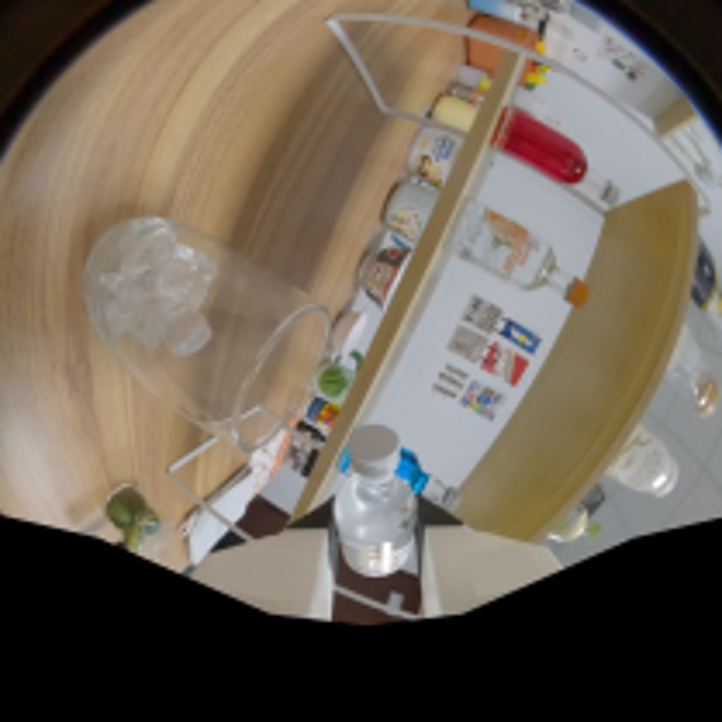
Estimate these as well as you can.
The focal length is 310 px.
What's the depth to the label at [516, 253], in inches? Its depth is about 5.7 in.
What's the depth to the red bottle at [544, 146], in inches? Roughly 4.9 in from the viewpoint.
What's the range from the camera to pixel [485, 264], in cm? 15.9 cm or so.
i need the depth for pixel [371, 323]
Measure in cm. Depth: 208.6 cm.
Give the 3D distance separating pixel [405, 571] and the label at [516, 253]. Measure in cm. They're about 348.1 cm apart.
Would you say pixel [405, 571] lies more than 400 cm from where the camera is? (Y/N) N
